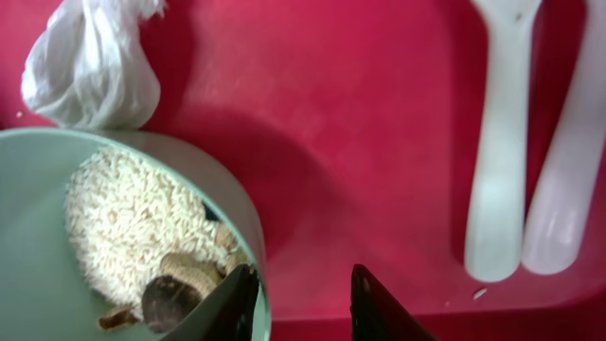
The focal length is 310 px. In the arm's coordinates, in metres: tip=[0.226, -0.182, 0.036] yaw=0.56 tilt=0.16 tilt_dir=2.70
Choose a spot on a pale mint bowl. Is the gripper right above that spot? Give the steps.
Pale mint bowl: at (39, 236)
Where the gripper would land: (310, 215)
Error right in the picture: about -0.118 m
Error up in the picture: about -0.009 m
Picture right, in the arm's axes = (cos(yaw), sin(yaw)) = (cos(0.56), sin(0.56)) = (0.847, 0.531)
Picture up, in the arm's axes = (-sin(yaw), cos(yaw)) = (-0.531, 0.847)
Move = error right * picture right + error up * picture up = -0.118 * (0.847, 0.531) + (-0.009) * (-0.531, 0.847) = (-0.095, -0.070) m
Target = tip + move = (0.226, -0.182) + (-0.095, -0.070) = (0.131, -0.252) m
Distance to move = sqrt((-0.095)^2 + (-0.070)^2) = 0.118 m
Lined up (within 0.02 m)? 0.118 >= 0.02, so no
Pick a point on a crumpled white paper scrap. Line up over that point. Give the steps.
Crumpled white paper scrap: at (90, 65)
Where the gripper would land: (310, 215)
Error right in the picture: about -0.068 m
Error up in the picture: about 0.061 m
Picture right, in the arm's axes = (cos(yaw), sin(yaw)) = (cos(0.56), sin(0.56)) = (0.847, 0.531)
Picture up, in the arm's axes = (-sin(yaw), cos(yaw)) = (-0.531, 0.847)
Move = error right * picture right + error up * picture up = -0.068 * (0.847, 0.531) + 0.061 * (-0.531, 0.847) = (-0.090, 0.016) m
Target = tip + move = (0.226, -0.182) + (-0.090, 0.016) = (0.136, -0.166) m
Distance to move = sqrt((-0.090)^2 + 0.016^2) = 0.091 m
Lined up already (within 0.02 m)? 0.091 >= 0.02, so no
